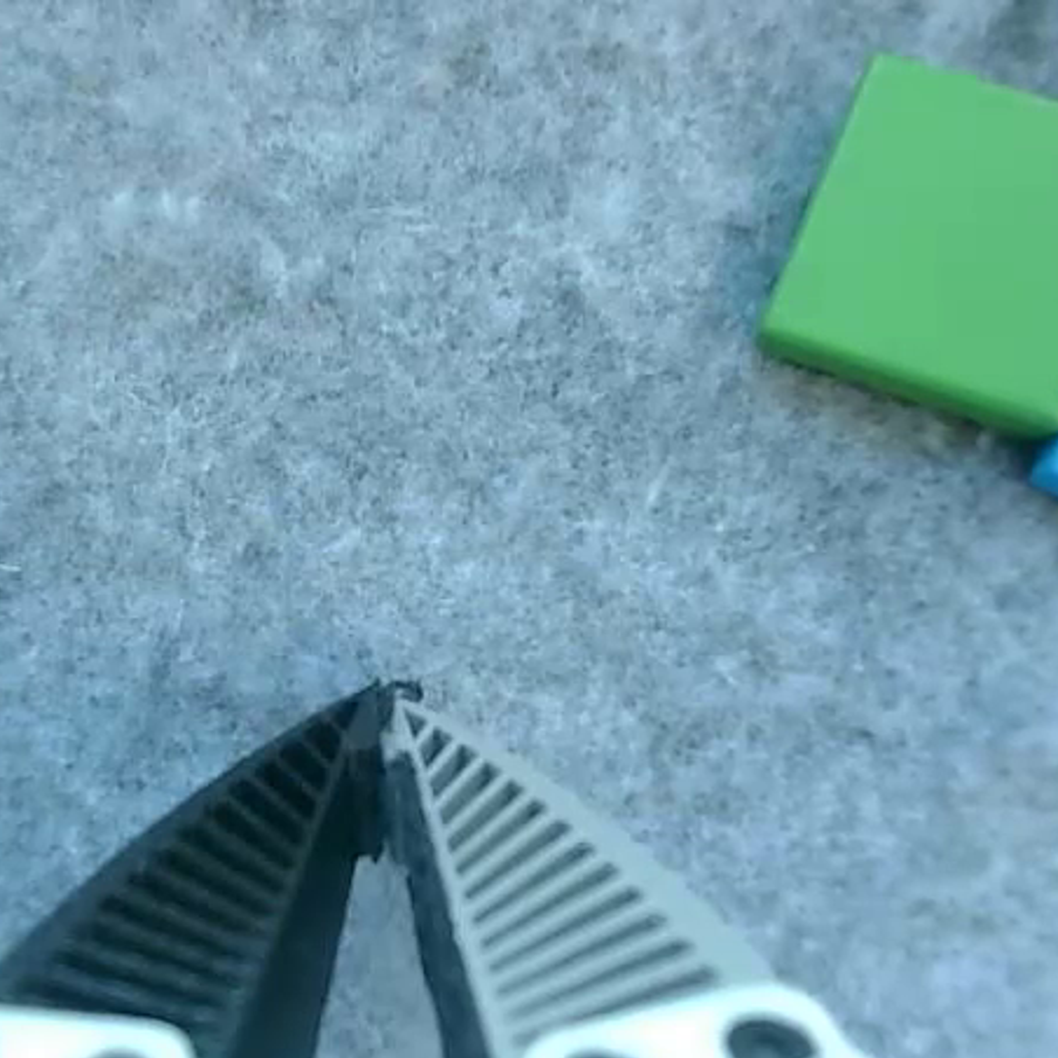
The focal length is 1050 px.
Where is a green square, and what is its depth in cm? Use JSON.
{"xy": [979, 221], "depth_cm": 11.9}
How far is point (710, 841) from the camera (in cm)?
12.7
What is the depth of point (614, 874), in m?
0.09
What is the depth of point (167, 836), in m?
0.10
